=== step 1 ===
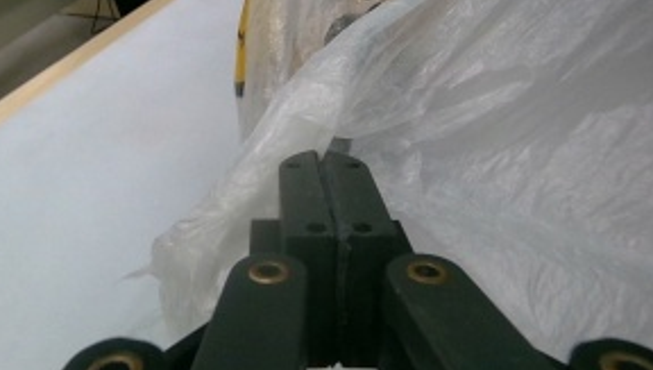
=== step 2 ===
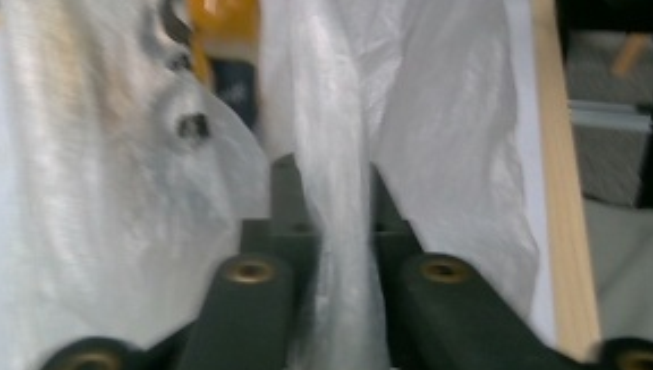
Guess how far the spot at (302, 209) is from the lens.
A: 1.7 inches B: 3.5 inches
B
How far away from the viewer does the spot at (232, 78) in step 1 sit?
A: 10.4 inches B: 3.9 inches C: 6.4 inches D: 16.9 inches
D
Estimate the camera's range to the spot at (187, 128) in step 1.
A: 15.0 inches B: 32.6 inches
A
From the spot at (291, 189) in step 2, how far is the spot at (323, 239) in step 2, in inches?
0.6 inches
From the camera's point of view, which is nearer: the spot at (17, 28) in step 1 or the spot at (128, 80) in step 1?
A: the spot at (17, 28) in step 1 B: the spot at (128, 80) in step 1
B
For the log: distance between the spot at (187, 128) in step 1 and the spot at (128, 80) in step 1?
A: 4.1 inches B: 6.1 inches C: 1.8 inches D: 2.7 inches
A
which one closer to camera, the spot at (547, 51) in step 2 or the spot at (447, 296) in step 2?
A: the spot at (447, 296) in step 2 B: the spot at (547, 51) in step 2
A
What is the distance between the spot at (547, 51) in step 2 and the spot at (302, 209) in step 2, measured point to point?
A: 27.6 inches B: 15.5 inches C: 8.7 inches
B
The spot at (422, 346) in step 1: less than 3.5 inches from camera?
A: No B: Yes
B
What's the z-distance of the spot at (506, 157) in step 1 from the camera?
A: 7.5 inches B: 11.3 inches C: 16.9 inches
A
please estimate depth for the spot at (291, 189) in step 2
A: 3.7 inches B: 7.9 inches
A
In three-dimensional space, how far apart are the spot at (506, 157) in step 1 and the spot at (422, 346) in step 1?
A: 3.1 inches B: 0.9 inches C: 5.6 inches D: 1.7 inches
C
